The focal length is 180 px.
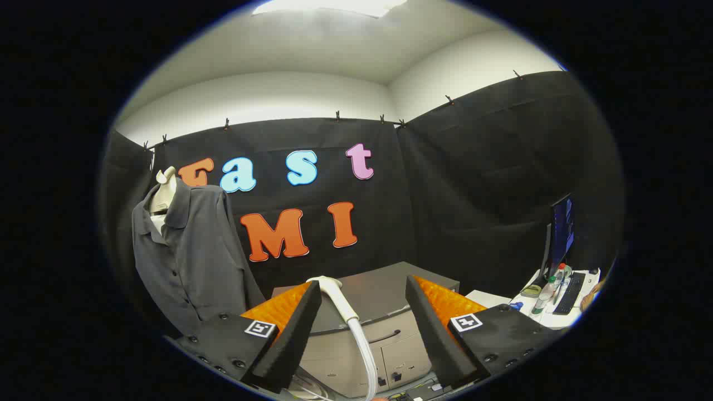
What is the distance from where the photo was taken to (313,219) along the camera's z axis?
1081mm

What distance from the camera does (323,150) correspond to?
3.811ft

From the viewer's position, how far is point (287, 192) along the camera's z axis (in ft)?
3.368

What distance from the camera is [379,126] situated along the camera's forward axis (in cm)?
141.0

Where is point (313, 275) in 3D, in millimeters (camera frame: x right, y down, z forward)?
(-296, 487, 1040)

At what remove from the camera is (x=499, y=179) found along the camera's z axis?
2.601 feet

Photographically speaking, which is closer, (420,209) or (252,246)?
(252,246)

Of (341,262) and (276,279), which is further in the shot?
(341,262)

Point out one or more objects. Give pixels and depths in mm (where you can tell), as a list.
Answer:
- keyboard (569, 293)
- dark grey collared shirt (189, 256)
- white desk (557, 318)
- monitor (560, 234)
- grey cabinet (384, 322): 339 mm
- pale mannequin bust (162, 195)

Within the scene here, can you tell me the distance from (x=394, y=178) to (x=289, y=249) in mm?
947

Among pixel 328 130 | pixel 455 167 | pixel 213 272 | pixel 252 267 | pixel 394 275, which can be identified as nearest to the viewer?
pixel 213 272

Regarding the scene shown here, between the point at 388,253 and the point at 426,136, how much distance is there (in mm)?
1049

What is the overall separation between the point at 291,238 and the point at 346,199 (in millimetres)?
461

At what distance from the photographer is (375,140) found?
4.479ft

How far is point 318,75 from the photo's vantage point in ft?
4.771

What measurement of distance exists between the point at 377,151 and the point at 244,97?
1.385 meters

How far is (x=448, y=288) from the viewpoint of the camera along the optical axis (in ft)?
1.318

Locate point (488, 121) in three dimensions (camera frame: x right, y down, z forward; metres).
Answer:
(0.767, -0.599, 0.780)
